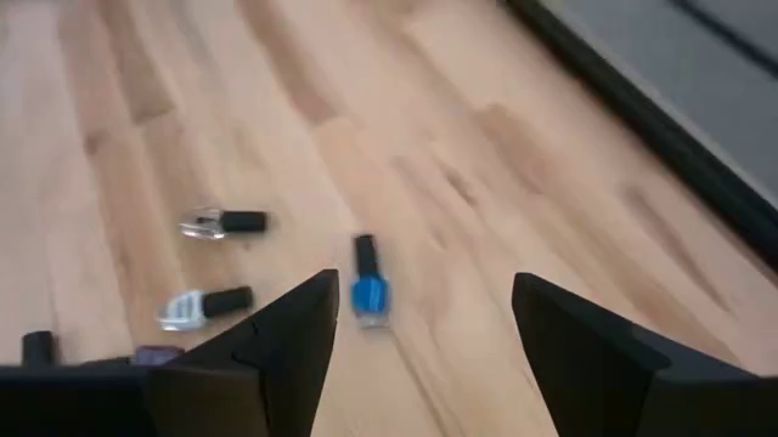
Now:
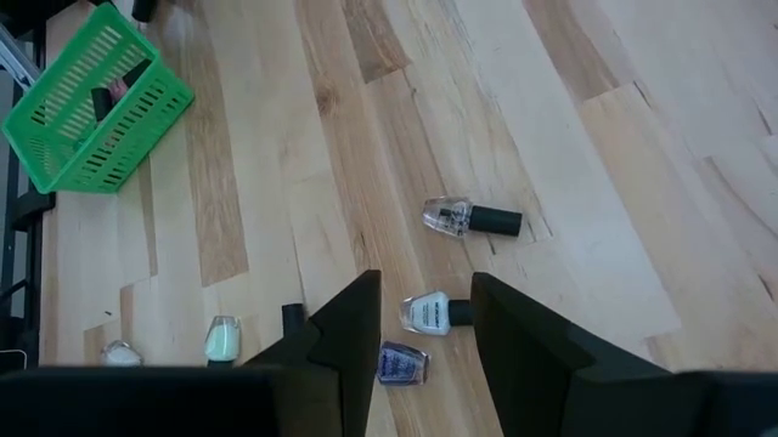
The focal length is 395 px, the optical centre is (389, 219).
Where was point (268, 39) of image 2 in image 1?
[32, 91]
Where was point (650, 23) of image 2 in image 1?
[356, 76]
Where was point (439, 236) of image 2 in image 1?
[198, 241]
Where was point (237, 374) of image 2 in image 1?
on the gripper
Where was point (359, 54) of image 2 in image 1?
[129, 102]
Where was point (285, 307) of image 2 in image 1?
[27, 337]
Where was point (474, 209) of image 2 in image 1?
[225, 214]
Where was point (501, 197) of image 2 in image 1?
[253, 204]
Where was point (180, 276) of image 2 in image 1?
out of view
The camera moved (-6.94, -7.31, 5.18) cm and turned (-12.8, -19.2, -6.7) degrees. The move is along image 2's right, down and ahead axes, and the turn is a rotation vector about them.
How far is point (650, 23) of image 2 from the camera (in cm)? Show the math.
Same point in image 1: (356, 76)
Lens distortion: small
Without the rotation = (356, 76) rotated by (12.8, 19.2, 6.7) degrees = (521, -38)
Disparity in x = 521 - 650 = -129 px
Pixels from centre = 521 - 389 = 132 px
Depth = (focal length * move right - pixels from centre * move ahead) / disparity = (395 * (-6.94) - 132 * 5.18) / (-129) = (-2741.3 - 683.76) / (-129) = -3425.06 / (-129) = 26.6 cm
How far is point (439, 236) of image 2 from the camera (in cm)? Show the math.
Same point in image 1: (198, 241)
Lens distortion: small
Without the rotation = (198, 241) rotated by (12.8, 19.2, 6.7) degrees = (345, 140)
Disparity in y = 140 - 236 = -96 px
Pixels from centre = 140 - 219 = -79 px
Depth = (focal length * move down - pixels from centre * move ahead) / disparity = (395 * (-7.31) - (-79) * 5.18) / (-96) = (-2887.45 - (-409.22)) / (-96) = -2478.23 / (-96) = 25.8 cm
